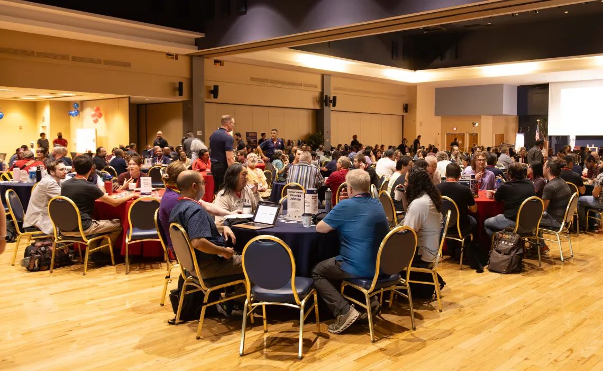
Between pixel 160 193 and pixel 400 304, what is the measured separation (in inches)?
127

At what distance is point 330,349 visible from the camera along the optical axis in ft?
12.5

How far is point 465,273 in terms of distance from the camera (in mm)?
5957

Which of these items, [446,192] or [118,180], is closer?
[446,192]

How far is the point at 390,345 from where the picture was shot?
3867mm

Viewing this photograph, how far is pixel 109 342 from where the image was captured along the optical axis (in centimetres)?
392

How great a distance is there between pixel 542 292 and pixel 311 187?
3.38 meters

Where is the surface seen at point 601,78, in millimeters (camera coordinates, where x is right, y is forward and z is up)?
(11618, 20062, 4143)

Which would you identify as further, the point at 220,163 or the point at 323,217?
the point at 220,163

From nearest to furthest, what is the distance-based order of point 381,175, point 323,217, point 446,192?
point 323,217 < point 446,192 < point 381,175

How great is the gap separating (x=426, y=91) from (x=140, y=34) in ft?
47.8

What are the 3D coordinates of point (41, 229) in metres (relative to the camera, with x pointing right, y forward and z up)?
(-3.05, 6.06, -0.51)

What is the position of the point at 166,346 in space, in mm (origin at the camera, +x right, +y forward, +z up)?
(-1004, 3846, -1195)

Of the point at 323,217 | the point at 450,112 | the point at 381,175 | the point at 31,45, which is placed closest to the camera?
the point at 323,217

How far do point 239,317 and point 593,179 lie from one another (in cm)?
757

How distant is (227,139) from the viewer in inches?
321

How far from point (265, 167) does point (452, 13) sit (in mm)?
4831

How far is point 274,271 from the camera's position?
3.53 metres

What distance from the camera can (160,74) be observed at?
14.6 meters

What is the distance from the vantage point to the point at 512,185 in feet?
19.8

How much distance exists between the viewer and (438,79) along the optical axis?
20734 mm

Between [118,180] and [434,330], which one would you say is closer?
[434,330]

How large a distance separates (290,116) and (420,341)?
15.0m
